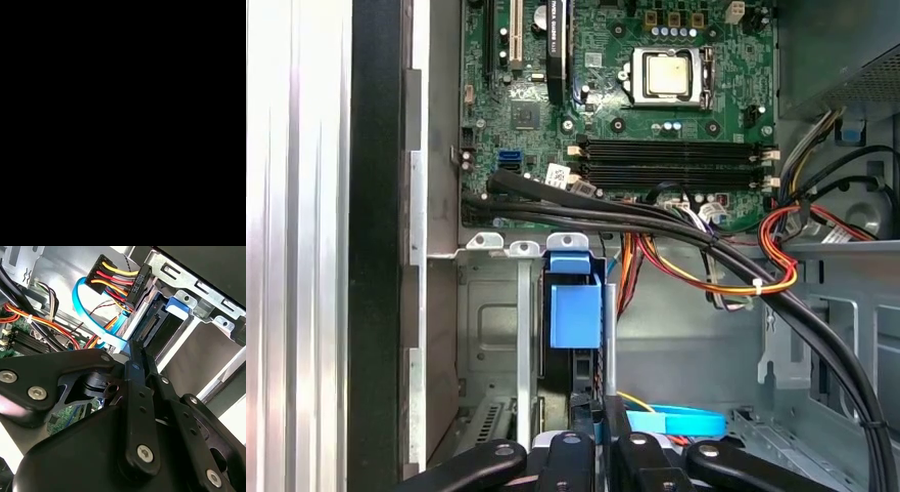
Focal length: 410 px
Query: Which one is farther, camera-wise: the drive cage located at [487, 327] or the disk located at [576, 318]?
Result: the drive cage
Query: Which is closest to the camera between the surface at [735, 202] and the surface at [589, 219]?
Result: the surface at [589, 219]
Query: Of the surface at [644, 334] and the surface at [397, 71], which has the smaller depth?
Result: the surface at [397, 71]
